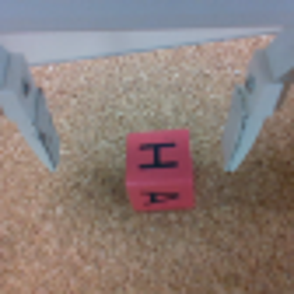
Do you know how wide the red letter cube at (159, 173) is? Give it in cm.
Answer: 3.3
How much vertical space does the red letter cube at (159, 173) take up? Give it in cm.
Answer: 3.5
